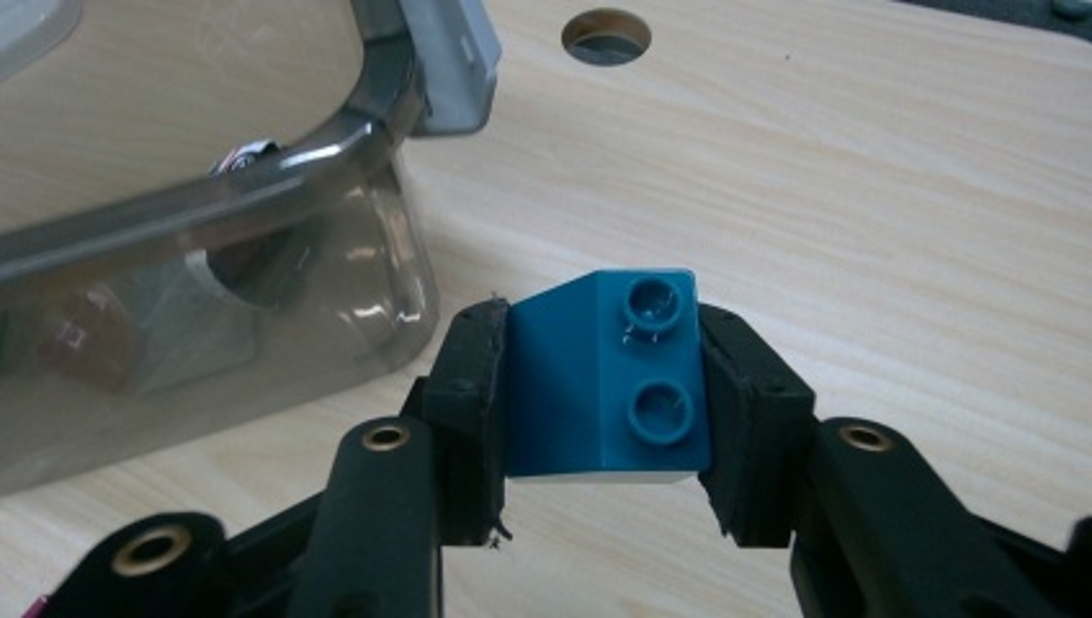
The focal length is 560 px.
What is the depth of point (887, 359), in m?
0.21
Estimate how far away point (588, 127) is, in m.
0.28
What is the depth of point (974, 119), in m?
0.27
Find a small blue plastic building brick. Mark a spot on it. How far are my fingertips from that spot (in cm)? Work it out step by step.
Where the fingertips would meet: pixel (589, 341), depth ≈ 11.2 cm
Small blue plastic building brick: pixel (603, 336), depth ≈ 8.3 cm
Ahead = object depth - fingertip depth = 8.3 - 11.2 = -2.9 cm
Right of the fingertips ≈ 0.0 cm
Down from the fingertips ≈ -0.2 cm
Distance = √(ahead² + right² + down²) = √((-2.9)² + 0.0² + (-0.2)²) = 2.9 cm
